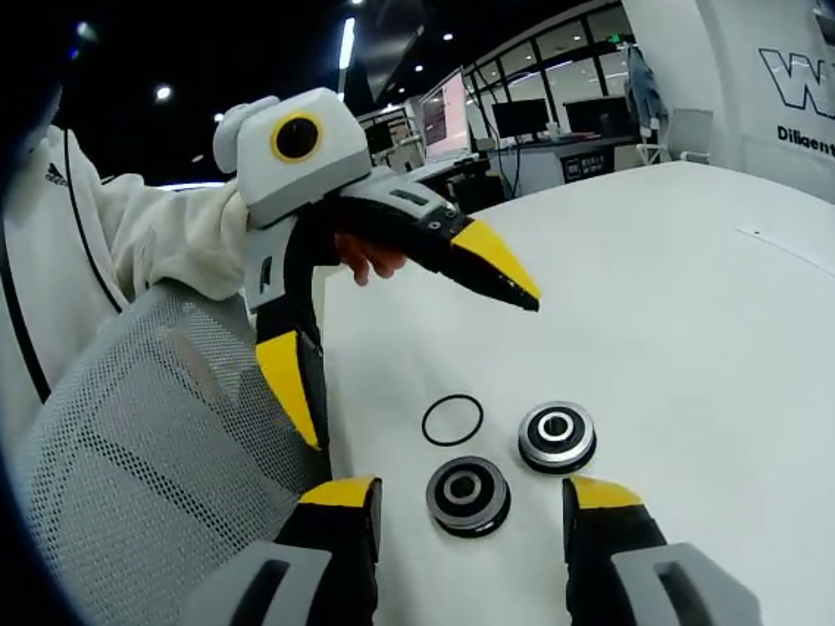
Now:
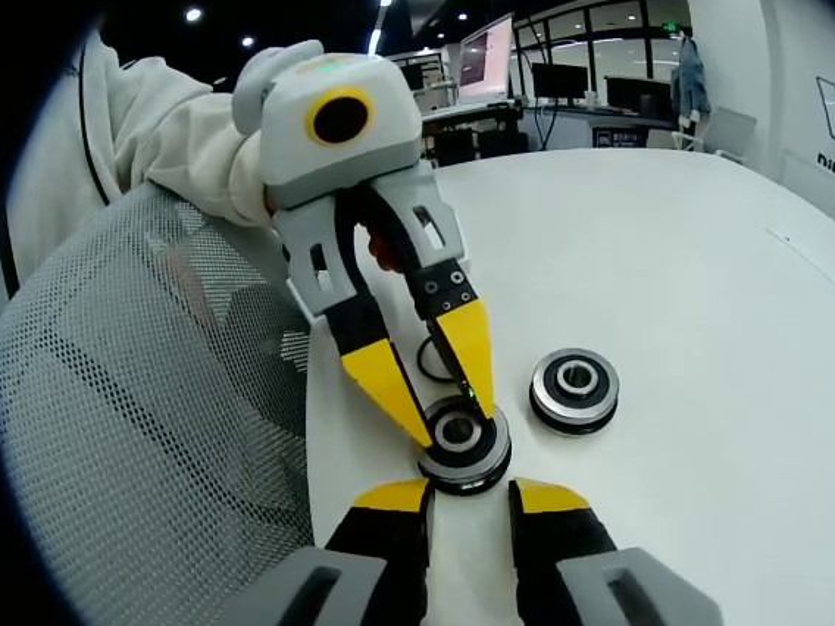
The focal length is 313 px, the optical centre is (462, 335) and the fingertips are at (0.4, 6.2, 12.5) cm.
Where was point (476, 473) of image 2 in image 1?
[480, 519]
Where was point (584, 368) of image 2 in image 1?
[561, 417]
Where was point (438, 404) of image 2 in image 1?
[445, 467]
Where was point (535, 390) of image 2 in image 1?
[522, 443]
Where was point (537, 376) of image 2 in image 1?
[522, 431]
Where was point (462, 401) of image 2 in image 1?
[464, 462]
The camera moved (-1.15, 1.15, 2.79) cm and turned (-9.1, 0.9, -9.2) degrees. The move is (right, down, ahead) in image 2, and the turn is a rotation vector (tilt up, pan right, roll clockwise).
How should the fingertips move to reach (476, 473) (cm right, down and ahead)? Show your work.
In image 1: (480, 519)
Lens distortion: too large to triangulate
Estimated depth ≈ 11.3 cm
Right of the camera ≈ 0.5 cm
Down from the camera ≈ 5.4 cm
From the fingertips = (right, down, depth) − fingertips = (0.5, 5.4, 11.3) − (0.4, 6.2, 12.5) = (0.1, -0.8, -1.2) cm
Between the fingers? yes
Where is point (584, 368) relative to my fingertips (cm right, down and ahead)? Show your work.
In image 1: (561, 417)
Lens distortion: small
With the camera's turn undone = (561, 417) rotated by (9.1, -0.9, 9.2) degrees = (543, 379)
Parallax in x = 543 − 584 = -41 px
Pixels from centre = 543 − 462 = 81 px
Depth = (focal length × move right − pixels from centre × move ahead) ÷ parallax = (313 × (-1.15) − 81 × 2.79) ÷ (-41) = (-359.95 − 225.99) ÷ (-41) = -585.94 ÷ (-41) = 14.3 cm
Right of the camera ≈ 5.9 cm
Down from the camera ≈ 1.6 cm
From the fingertips = (right, down, depth) − fingertips = (5.9, 1.6, 14.3) − (0.4, 6.2, 12.5) = (5.5, -4.6, 1.8) cm
Between the fingers? no
